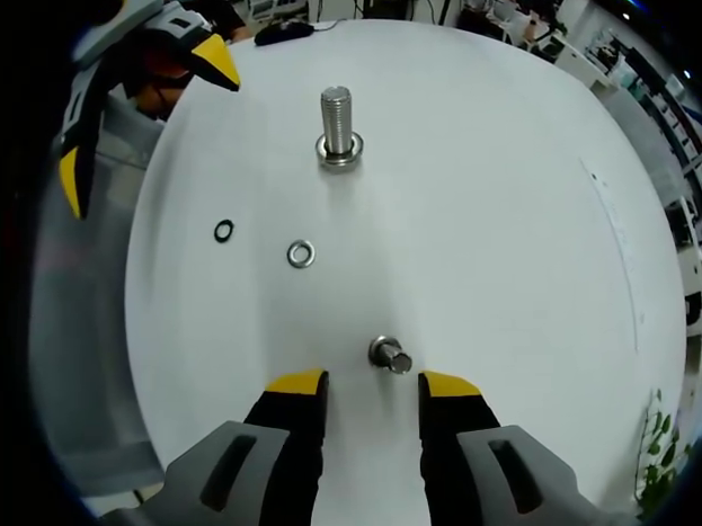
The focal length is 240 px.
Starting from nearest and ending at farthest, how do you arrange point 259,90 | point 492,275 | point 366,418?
point 366,418
point 492,275
point 259,90

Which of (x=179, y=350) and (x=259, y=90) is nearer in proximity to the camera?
(x=179, y=350)

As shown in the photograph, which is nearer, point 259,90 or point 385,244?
point 385,244

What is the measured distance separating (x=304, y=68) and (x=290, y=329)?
31.3cm

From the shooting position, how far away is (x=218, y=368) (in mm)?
137

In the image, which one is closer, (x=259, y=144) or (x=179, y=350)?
(x=179, y=350)

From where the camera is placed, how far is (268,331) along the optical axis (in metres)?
0.144

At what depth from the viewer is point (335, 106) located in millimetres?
121

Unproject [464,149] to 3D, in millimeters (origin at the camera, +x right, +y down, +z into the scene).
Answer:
(103, -107, 186)

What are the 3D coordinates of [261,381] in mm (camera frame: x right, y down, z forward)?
(-59, 76, 135)

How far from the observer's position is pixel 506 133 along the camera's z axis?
0.196 meters

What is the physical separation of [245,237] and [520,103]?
387 mm

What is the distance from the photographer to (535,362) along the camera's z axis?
0.430ft

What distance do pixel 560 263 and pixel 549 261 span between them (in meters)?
0.017

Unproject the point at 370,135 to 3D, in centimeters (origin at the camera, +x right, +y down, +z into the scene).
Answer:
(1.6, -11.2, 18.9)

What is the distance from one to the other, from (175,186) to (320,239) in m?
0.169

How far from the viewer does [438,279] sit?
0.152 meters

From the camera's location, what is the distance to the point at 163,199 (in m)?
0.179

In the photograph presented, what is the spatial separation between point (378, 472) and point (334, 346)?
0.097 metres

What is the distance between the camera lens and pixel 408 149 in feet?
0.605

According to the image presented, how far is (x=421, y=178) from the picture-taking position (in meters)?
0.175

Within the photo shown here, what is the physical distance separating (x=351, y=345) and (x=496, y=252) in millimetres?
125

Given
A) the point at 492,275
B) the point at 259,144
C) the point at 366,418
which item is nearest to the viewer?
the point at 366,418
